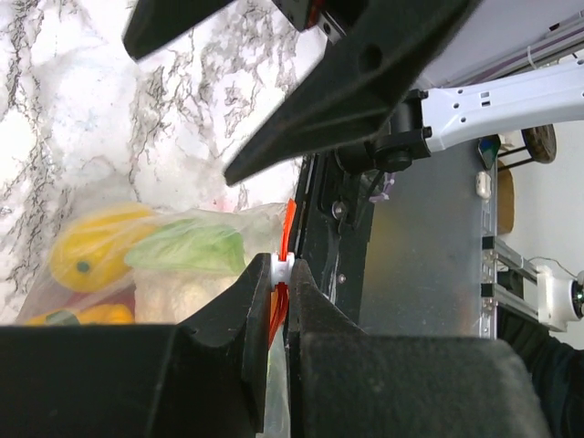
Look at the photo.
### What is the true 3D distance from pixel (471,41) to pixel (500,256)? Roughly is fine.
About 19 in

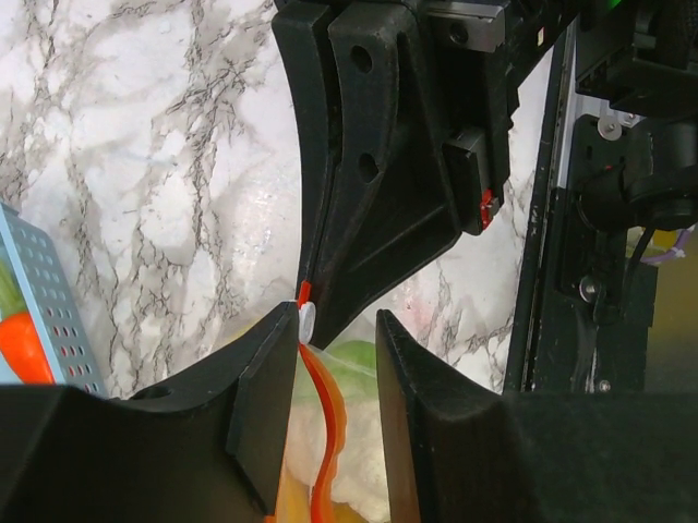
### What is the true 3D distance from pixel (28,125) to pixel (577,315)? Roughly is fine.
About 21 in

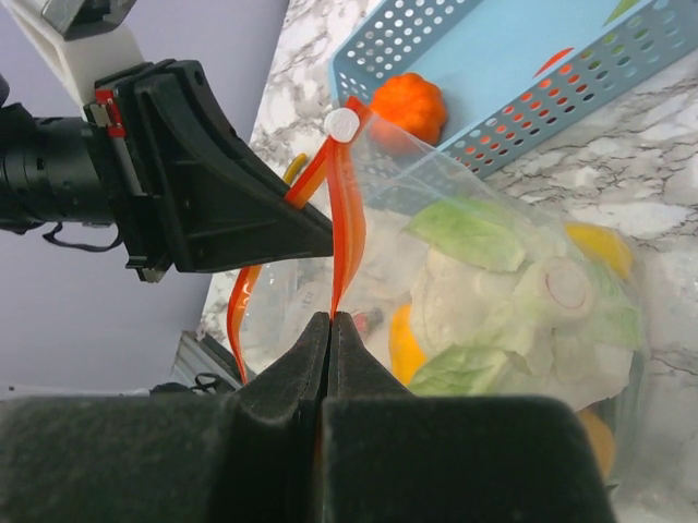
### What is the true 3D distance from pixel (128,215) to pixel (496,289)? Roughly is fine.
About 7 in

